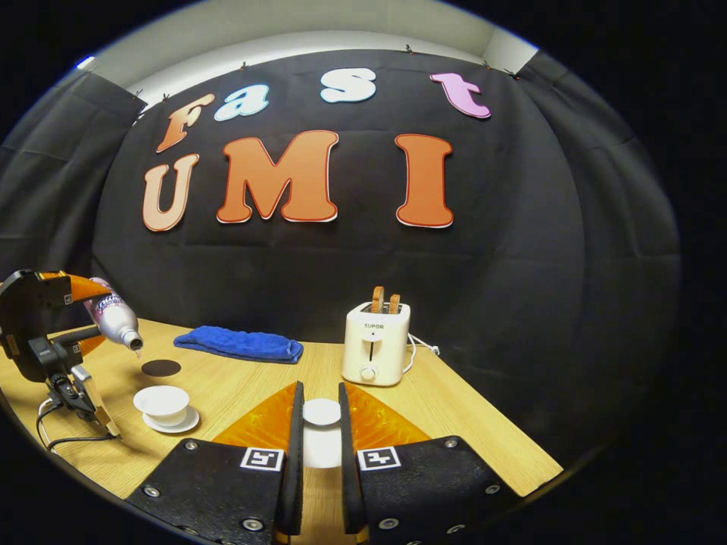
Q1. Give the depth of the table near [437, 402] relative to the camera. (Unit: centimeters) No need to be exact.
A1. 36 cm

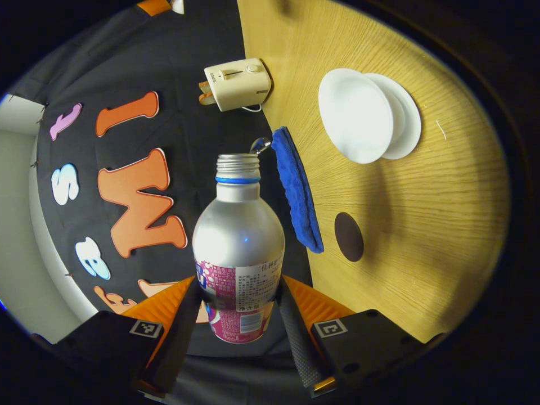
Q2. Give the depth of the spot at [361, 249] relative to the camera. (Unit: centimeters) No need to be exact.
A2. 27 cm

